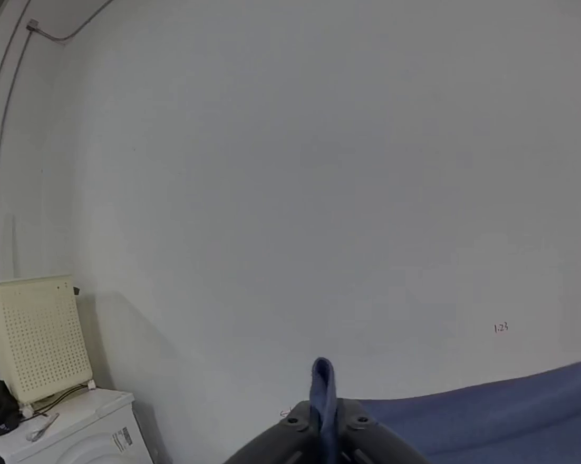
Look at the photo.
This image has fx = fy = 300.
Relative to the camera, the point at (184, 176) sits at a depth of 0.990 m.
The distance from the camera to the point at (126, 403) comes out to 0.880 m.
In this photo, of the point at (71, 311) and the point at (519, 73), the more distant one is the point at (71, 311).
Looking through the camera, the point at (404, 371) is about 0.689 m away.
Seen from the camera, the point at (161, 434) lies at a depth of 1.002 m.
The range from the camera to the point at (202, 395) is 0.923 m.
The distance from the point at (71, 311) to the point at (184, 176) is 0.725 m.
